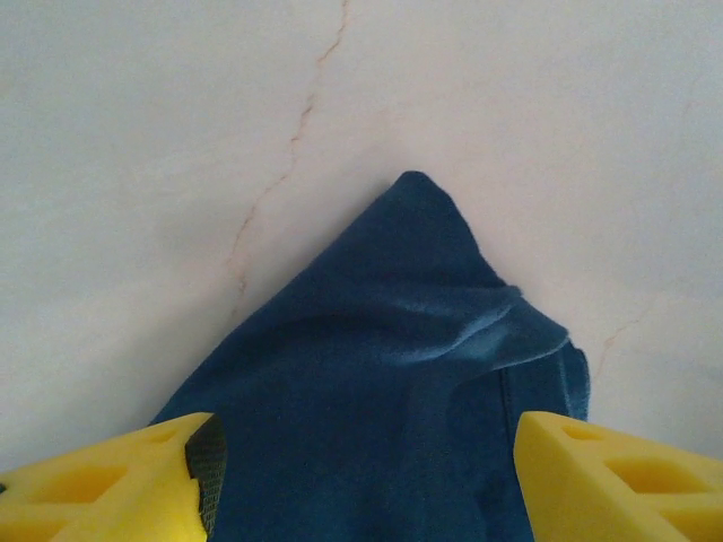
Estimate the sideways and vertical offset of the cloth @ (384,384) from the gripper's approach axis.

right: 0.6 cm / down: 3.2 cm

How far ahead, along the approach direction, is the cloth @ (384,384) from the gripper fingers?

5.4 cm

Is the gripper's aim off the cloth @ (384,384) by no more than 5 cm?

yes

